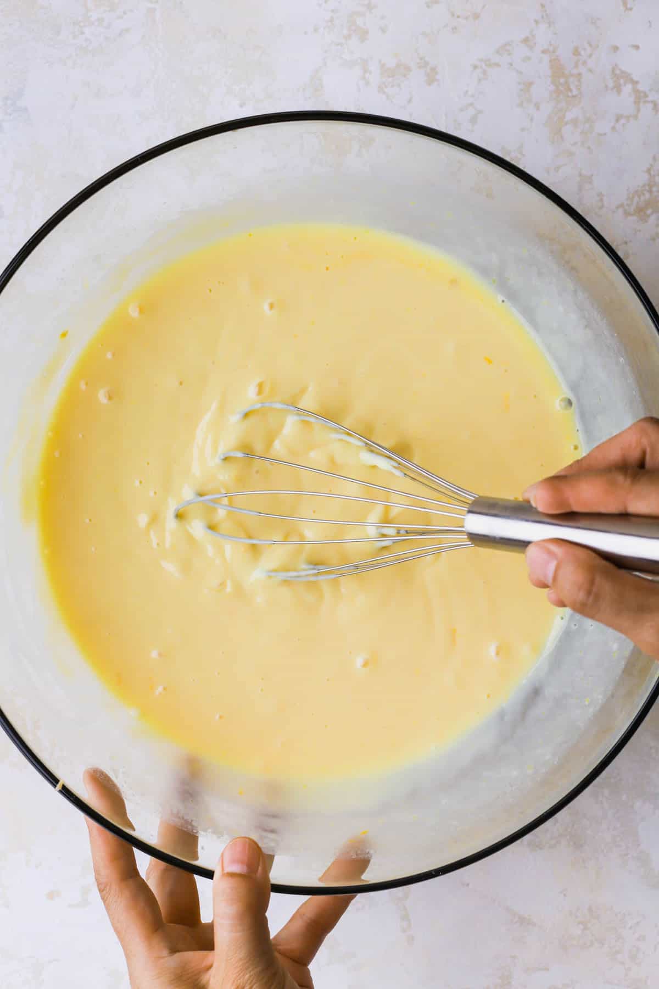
Prompt: Please work out how wide the yellow batter is. No need to be exact.
Response: 20 centimeters

